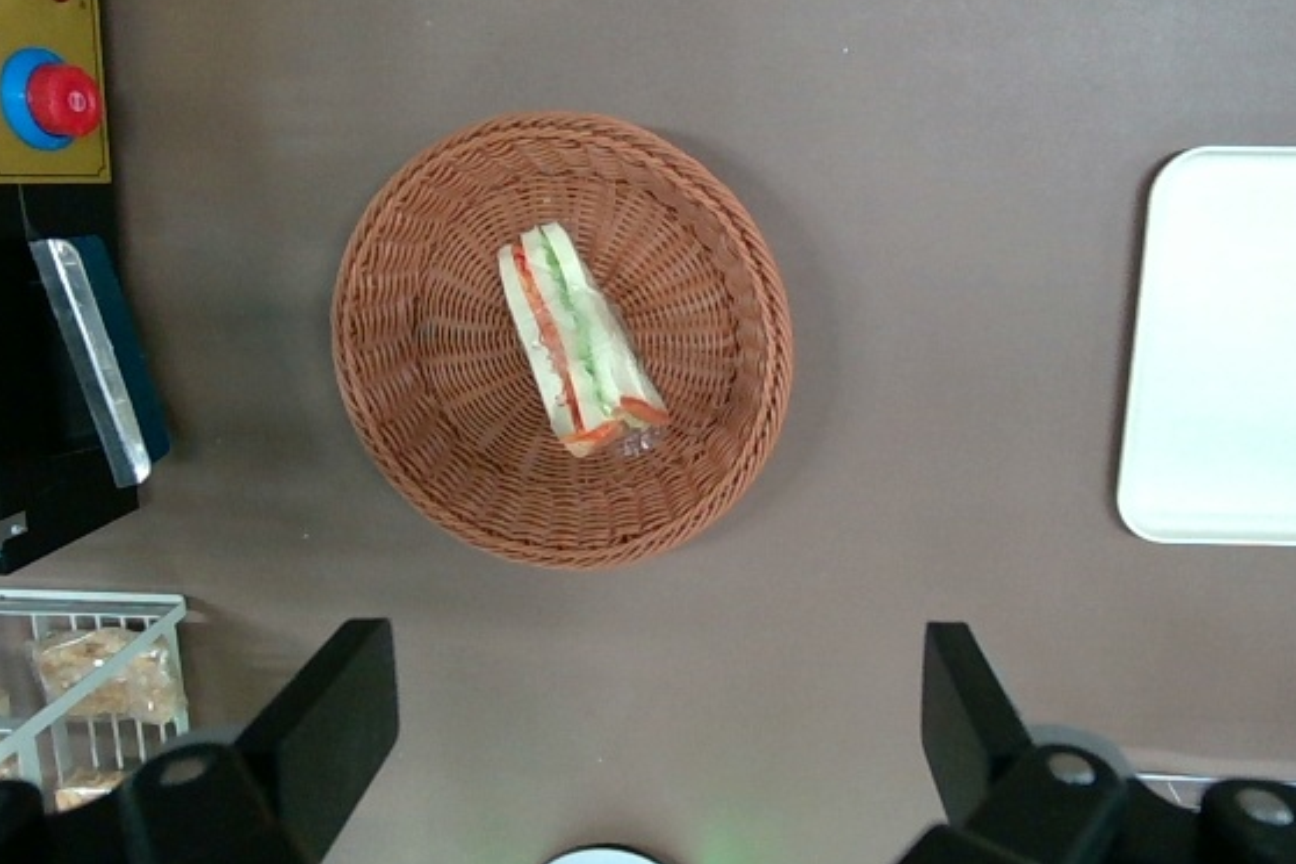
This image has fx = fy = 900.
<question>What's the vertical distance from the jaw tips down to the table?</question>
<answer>I'd estimate 44.9cm.</answer>
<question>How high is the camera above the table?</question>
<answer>It's 59.6cm up.</answer>
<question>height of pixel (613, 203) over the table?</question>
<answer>Its height is 1.6cm.</answer>
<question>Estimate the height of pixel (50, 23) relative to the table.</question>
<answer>Its height is 6.4cm.</answer>
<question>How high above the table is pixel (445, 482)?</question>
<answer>Its height is 3.8cm.</answer>
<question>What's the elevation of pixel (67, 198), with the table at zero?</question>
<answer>It's 6.1cm up.</answer>
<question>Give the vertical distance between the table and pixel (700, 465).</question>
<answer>It's 3.2cm up.</answer>
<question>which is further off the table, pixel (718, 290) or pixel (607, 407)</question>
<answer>It's pixel (607, 407).</answer>
